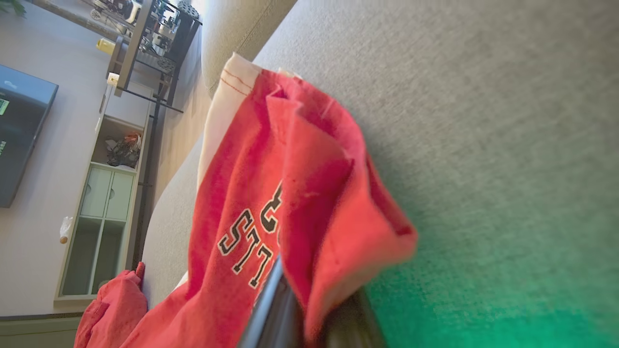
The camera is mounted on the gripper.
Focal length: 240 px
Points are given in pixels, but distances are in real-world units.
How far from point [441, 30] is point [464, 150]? The vector from point [464, 150] to point [441, 30] has a length of 1.9 inches.
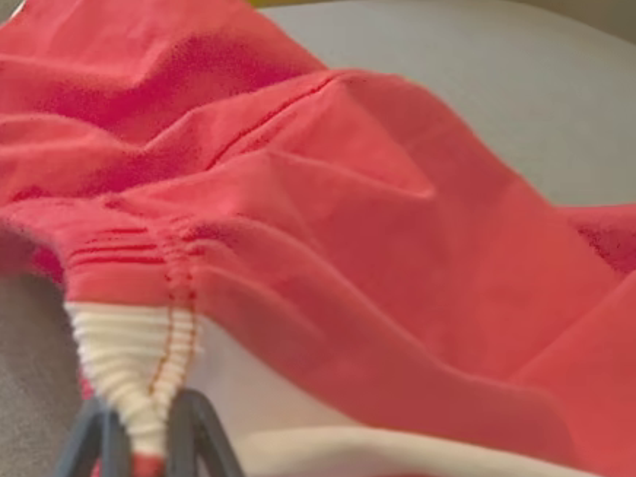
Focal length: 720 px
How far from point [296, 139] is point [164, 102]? The vector from point [164, 102] to point [296, 139] has a length of 2.5 inches.
